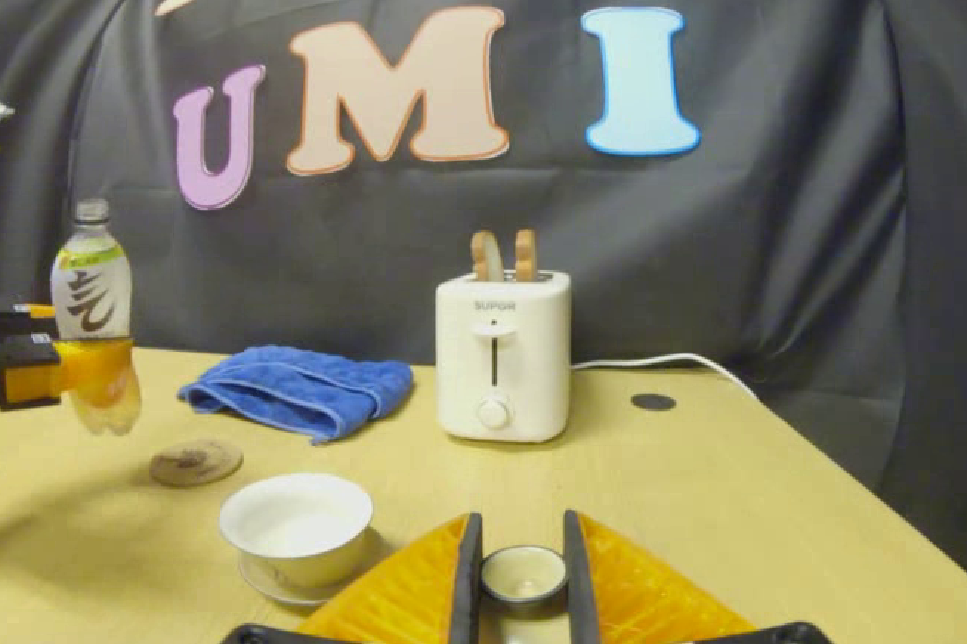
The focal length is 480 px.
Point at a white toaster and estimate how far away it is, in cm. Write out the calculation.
Location: (504, 321)
Edge pixels: (435, 357), (569, 357)
Span in the image = 569 - 435 = 134 px
Physical span ≈ 13.3 cm
Distance from the camera = focal length · physical span / span in the image = 480 · 13.3 / 134 = 47.6 cm
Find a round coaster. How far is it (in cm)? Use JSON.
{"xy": [195, 461], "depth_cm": 36.0}
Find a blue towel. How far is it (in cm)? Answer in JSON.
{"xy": [308, 392], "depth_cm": 50.1}
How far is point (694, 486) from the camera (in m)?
0.371
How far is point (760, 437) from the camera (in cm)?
45.7
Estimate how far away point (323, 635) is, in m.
0.072
